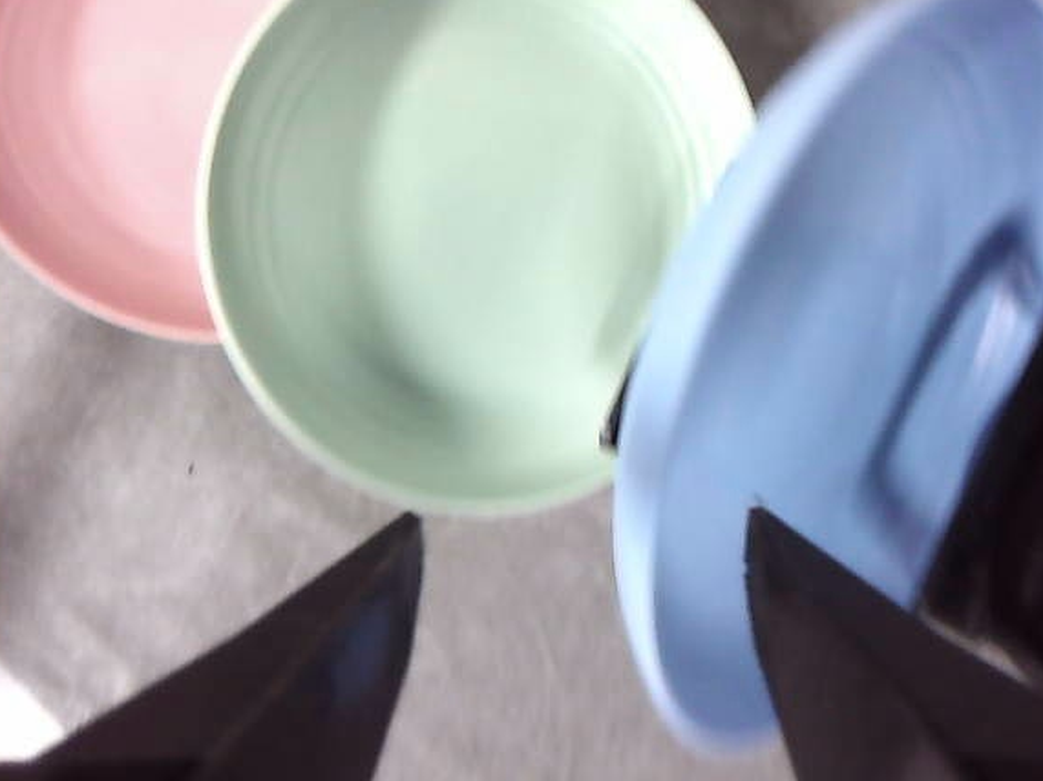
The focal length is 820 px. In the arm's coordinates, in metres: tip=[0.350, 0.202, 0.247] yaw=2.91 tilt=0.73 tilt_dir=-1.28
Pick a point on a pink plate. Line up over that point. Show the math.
Pink plate: pixel (119, 6)
Going straight down, the gripper lands at: (645, 540)
Offset right in the picture ~ -0.244 m
Offset up in the picture ~ 0.213 m
Picture right, in the arm's axes = (cos(yaw), sin(yaw)) = (cos(2.91), sin(2.91)) = (-0.973, 0.230)
Picture up, in the arm's axes = (-sin(yaw), cos(yaw)) = (-0.230, -0.973)
Move = offset right * picture right + offset up * picture up = -0.244 * (-0.973, 0.230) + 0.213 * (-0.230, -0.973) = (0.188, -0.263) m
Goal = tip + move = (0.350, 0.202) + (0.188, -0.263) = (0.538, -0.061) m
Length of the move = sqrt(0.188**2 + (-0.263)**2) = 0.323 m
Already lined up (within 0.02 m)? 0.323 >= 0.02, so no
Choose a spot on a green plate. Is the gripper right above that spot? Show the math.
Green plate: pixel (477, 128)
Going straight down, the gripper lands at: (645, 540)
Offset right in the picture ~ -0.089 m
Offset up in the picture ~ 0.140 m
Picture right, in the arm's axes = (cos(yaw), sin(yaw)) = (cos(2.91), sin(2.91)) = (-0.973, 0.230)
Picture up, in the arm's axes = (-sin(yaw), cos(yaw)) = (-0.230, -0.973)
Move = offset right * picture right + offset up * picture up = -0.089 * (-0.973, 0.230) + 0.140 * (-0.230, -0.973) = (0.054, -0.157) m
Goal = tip + move = (0.350, 0.202) + (0.054, -0.157) = (0.404, 0.045) m
Length of the move = sqrt(0.054**2 + (-0.157)**2) = 0.166 m
Lined up (within 0.02 m)? 0.166 >= 0.02, so no
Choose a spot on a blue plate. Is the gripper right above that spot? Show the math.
Blue plate: pixel (853, 298)
Going straight down, the gripper lands at: (645, 540)
Offset right in the picture ~ 0.032 m
Offset up in the picture ~ 0.065 m
Picture right, in the arm's axes = (cos(yaw), sin(yaw)) = (cos(2.91), sin(2.91)) = (-0.973, 0.230)
Picture up, in the arm's axes = (-sin(yaw), cos(yaw)) = (-0.230, -0.973)
Move = offset right * picture right + offset up * picture up = 0.032 * (-0.973, 0.230) + 0.065 * (-0.230, -0.973) = (-0.046, -0.056) m
Goal = tip + move = (0.350, 0.202) + (-0.046, -0.056) = (0.304, 0.146) m
Length of the move = sqrt((-0.046)**2 + (-0.056)**2) = 0.072 m
Lined up (within 0.02 m)? 0.072 >= 0.02, so no
